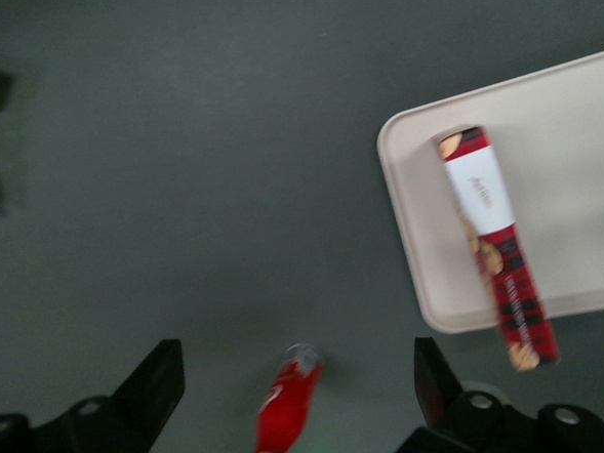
Operator: tell me up or down in the wrist image to point at the red bottle
Tell me briefly.
Robot: Down.
Operator: tell me up or down in the wrist image to point at the tray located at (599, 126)
Tell me briefly.
Robot: Up.
Operator: Which way should the end effector shift to line up with the tray, left or right? Tell me briefly.
Robot: Right, that's it.
Operator: From where this photo was taken, how far away is the tray? Tell me briefly.
Robot: That's 38.5cm.
